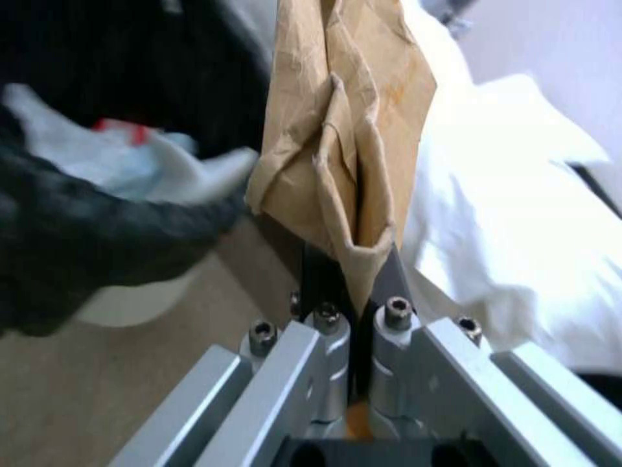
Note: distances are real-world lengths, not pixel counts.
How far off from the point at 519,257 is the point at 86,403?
2.361ft

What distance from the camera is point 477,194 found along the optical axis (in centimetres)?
52.1

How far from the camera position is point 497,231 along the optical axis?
508 millimetres

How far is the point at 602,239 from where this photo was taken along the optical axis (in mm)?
754

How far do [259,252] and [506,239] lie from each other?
0.631 m

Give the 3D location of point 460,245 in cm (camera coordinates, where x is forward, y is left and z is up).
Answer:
(51.8, -24.3, -1.5)

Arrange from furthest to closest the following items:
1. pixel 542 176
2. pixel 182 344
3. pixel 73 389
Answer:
1. pixel 542 176
2. pixel 182 344
3. pixel 73 389

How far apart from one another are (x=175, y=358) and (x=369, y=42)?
625mm

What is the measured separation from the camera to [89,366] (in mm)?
516

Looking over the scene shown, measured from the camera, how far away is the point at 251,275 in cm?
86.7

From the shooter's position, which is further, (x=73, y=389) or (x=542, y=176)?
(x=542, y=176)

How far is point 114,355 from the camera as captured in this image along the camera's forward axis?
0.549 m

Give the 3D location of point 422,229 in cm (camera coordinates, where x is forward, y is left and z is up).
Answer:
(54.4, -18.9, 0.5)

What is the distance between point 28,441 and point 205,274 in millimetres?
374

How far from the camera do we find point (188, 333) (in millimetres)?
670

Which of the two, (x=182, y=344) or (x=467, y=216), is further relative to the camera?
(x=182, y=344)

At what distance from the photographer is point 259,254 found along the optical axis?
0.924 metres

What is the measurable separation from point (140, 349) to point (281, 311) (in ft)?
1.302

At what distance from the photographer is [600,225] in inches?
30.60

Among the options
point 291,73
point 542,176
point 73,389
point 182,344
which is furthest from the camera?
point 542,176

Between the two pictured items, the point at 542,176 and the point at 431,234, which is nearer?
the point at 431,234

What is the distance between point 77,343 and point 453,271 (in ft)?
2.063

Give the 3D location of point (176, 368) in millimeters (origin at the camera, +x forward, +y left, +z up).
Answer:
(623, 270, -201)
